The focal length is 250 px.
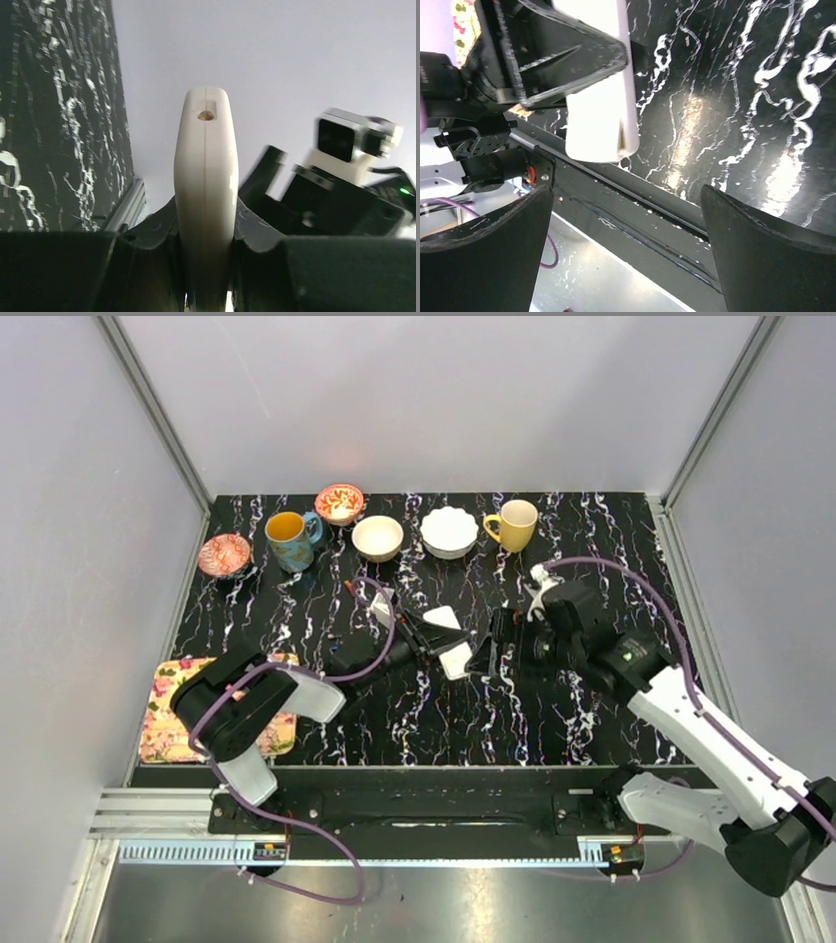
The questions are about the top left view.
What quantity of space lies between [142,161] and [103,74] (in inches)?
11.88

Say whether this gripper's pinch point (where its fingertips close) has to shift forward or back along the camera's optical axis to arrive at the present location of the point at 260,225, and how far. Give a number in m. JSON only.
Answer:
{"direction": "back", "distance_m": 0.061}

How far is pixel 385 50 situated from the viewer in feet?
2.10

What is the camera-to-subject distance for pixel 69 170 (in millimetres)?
338

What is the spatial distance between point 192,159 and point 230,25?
64.2 cm

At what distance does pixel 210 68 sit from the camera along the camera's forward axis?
647mm

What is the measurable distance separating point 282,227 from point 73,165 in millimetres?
285

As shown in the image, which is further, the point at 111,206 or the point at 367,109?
the point at 367,109

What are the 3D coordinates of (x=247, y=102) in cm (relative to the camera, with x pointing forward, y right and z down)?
(67.7, 10.4, -15.2)

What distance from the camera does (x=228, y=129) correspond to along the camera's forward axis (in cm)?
7.6

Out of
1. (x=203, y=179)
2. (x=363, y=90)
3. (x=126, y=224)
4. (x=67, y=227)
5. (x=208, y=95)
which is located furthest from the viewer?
(x=363, y=90)

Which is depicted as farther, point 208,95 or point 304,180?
point 304,180

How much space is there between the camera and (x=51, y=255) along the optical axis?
0.03 meters

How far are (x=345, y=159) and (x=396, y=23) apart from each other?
1.966 feet

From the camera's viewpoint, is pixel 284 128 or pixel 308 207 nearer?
pixel 308 207

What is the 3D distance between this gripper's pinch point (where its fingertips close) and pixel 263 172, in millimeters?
134

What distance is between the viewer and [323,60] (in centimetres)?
64.7

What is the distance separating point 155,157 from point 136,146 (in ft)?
0.20

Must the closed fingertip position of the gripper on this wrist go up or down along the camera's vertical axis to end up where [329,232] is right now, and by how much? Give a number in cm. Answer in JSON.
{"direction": "down", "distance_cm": 4.7}

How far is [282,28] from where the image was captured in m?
0.62

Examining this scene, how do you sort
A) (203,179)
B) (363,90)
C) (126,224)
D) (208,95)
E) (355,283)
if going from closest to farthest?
(355,283)
(203,179)
(208,95)
(126,224)
(363,90)

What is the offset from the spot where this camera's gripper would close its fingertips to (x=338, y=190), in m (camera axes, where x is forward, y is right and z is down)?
(0.080, 0.120, 0.010)

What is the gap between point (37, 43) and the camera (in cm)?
28.0

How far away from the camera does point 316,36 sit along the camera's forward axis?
62.9 centimetres

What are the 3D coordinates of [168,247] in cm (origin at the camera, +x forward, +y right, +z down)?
(6.7, -1.1, 2.4)

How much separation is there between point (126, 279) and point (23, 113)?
280mm

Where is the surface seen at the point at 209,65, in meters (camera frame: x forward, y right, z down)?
(0.645, 0.002, -0.237)
